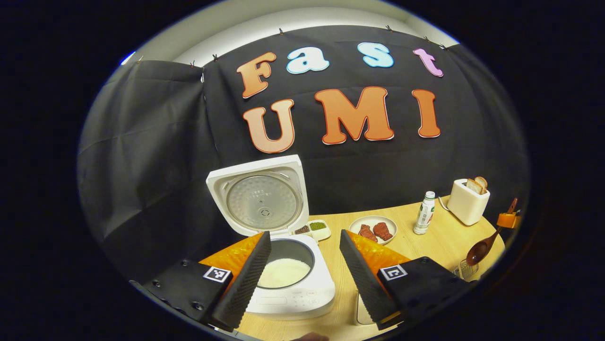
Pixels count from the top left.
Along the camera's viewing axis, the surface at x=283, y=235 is 42 cm out.
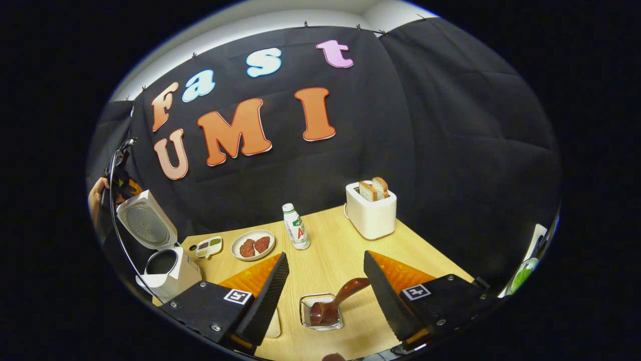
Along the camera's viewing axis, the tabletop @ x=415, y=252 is 38 cm out.
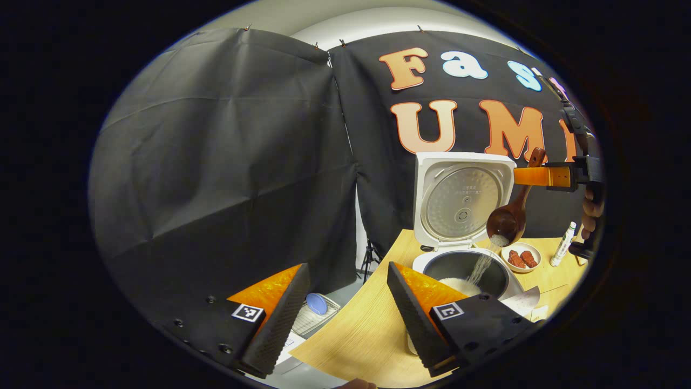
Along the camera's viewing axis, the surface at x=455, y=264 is 34 cm out.
